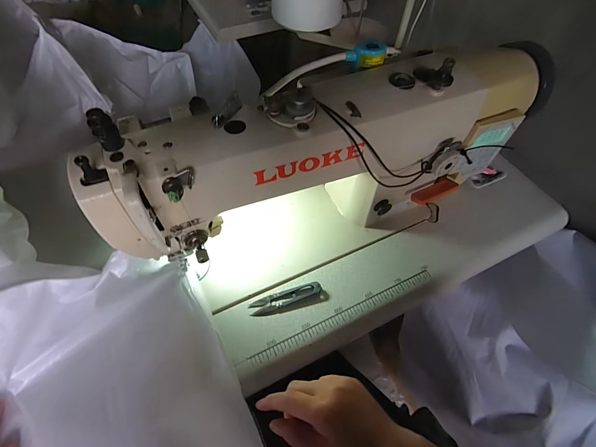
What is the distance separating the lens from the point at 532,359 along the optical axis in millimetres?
564

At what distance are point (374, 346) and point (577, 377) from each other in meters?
0.674

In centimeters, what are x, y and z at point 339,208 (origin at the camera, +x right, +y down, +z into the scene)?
(7.1, -2.5, 51.6)

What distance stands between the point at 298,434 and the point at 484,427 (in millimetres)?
510

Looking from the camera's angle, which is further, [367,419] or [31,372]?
[31,372]

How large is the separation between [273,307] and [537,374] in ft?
1.753

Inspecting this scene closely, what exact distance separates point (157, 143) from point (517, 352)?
713 mm

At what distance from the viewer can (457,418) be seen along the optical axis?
63.8cm

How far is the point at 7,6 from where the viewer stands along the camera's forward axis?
0.941 metres

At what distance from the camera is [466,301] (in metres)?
0.641

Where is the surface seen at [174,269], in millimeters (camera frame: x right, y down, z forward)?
(-181, 67, 437)

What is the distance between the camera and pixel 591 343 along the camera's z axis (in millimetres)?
524

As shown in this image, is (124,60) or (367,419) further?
(124,60)

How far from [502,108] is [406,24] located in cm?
35.6

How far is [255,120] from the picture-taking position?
297 mm

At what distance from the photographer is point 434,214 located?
51.8cm

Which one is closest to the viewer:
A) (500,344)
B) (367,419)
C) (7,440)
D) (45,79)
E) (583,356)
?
(367,419)

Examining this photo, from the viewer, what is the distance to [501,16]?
758 mm

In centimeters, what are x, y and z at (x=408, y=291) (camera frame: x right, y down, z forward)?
(16.3, 10.1, 44.2)

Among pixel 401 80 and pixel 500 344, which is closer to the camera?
pixel 401 80

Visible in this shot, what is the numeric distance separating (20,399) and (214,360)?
0.702 feet

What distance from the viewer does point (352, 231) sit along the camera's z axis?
50.1cm

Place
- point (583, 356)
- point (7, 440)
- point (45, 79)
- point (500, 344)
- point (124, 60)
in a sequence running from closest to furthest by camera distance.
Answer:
point (7, 440)
point (583, 356)
point (500, 344)
point (45, 79)
point (124, 60)
